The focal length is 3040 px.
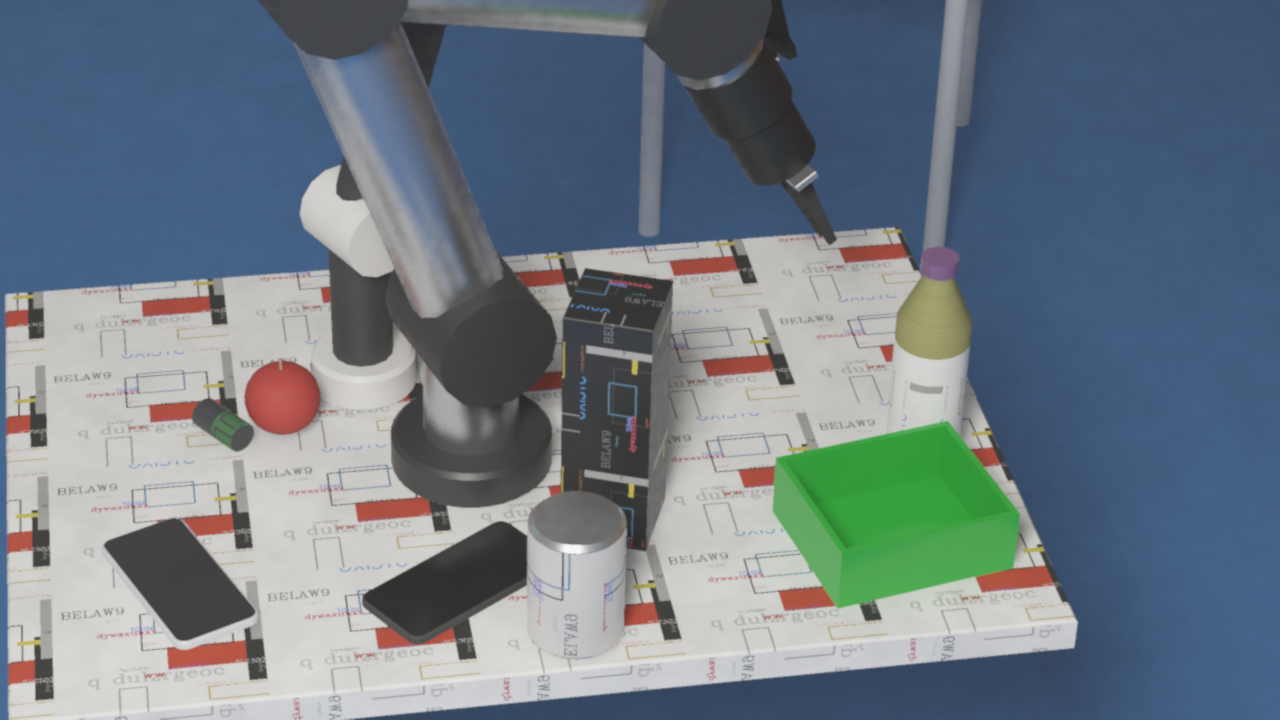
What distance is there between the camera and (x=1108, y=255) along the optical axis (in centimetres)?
404.0

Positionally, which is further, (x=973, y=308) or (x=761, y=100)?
(x=973, y=308)

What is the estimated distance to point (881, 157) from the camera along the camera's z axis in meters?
4.232

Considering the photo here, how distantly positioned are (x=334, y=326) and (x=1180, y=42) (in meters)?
2.293

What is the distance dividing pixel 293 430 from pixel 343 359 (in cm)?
8.1

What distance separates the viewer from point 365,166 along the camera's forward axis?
7.427 feet

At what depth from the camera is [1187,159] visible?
4247mm

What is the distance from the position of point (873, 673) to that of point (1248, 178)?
1.208 m

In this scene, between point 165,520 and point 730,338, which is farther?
point 730,338

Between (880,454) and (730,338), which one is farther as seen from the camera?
(730,338)

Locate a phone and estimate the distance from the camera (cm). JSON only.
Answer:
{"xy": [179, 583], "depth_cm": 234.9}

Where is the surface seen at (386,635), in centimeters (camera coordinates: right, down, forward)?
(-19.3, 21.0, 231.8)

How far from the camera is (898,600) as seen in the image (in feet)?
7.764

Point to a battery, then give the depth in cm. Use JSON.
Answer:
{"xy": [223, 424], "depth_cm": 249.4}

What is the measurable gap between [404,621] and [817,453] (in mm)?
363

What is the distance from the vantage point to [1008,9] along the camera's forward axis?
4.593m

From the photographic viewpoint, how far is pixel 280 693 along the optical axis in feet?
7.416

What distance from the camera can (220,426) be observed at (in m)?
2.495

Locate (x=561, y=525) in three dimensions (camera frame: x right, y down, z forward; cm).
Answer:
(-5.8, 12.3, 225.6)
